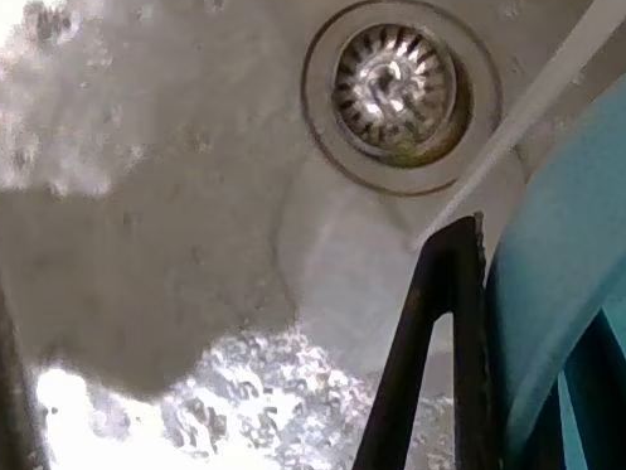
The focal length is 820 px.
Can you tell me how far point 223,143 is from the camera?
17.73 inches

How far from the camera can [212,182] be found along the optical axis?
447 mm

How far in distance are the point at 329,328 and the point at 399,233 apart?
6.5 cm

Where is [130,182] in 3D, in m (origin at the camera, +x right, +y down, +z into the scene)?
(-0.092, -0.027, 0.442)

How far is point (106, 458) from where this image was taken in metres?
0.419

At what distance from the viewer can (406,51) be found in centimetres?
47.0

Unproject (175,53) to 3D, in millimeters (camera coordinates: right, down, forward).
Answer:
(-70, -96, 454)

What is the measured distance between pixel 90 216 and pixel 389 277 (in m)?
0.160

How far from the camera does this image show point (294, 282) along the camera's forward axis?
0.444 metres

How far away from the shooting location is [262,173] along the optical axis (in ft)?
1.479

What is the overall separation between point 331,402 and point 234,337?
2.44 inches

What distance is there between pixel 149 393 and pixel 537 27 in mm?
301

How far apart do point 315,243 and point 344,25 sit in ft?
0.408

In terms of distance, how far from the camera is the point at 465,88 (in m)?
0.470

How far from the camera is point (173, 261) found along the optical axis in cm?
43.8

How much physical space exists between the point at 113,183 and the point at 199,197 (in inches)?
1.71

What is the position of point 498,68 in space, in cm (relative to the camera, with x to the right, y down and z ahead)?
(11.0, -9.7, 47.4)

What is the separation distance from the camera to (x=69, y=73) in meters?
0.446
